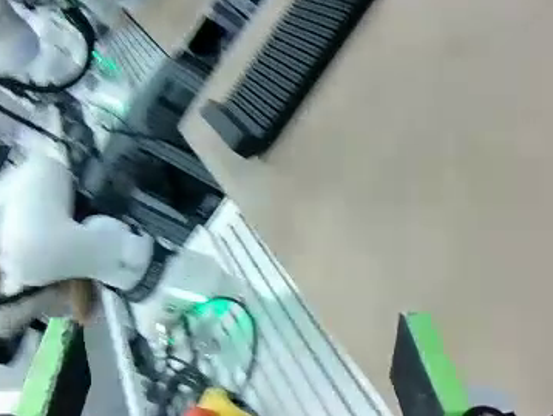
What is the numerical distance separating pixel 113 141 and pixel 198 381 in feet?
4.021

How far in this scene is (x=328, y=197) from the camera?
66.0 centimetres

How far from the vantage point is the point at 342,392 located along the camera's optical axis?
715mm

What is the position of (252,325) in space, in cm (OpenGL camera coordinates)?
(-3.8, -19.5, -91.0)

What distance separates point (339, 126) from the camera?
70.1 cm

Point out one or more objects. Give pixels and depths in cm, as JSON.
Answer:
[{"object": "rack", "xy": [322, 2], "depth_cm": 81.3}]

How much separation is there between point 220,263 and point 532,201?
0.681 metres

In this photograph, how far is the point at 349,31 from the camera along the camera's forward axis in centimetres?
76.1

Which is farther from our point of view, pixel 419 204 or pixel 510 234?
pixel 419 204

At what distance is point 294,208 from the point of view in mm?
700

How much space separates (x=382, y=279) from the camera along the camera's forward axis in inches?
21.49

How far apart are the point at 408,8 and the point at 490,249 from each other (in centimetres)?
37.0

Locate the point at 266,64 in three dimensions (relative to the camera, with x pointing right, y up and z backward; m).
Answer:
(-0.014, 0.228, -0.863)

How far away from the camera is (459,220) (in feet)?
1.656

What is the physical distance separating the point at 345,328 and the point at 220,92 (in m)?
0.571

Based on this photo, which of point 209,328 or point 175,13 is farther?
point 175,13

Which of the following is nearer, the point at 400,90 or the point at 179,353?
the point at 400,90

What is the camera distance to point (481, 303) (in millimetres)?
450
